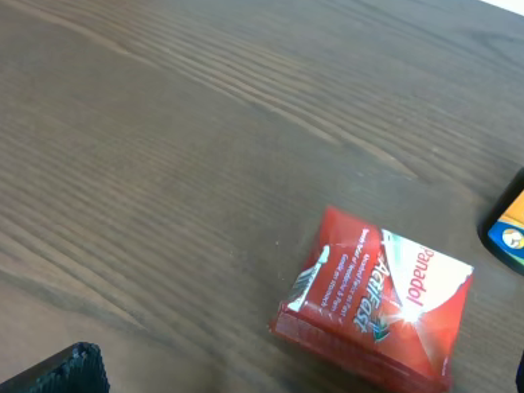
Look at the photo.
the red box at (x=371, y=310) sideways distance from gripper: Right 3.3 cm.
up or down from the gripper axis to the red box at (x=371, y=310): Down.
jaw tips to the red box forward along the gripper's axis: 9.1 cm.
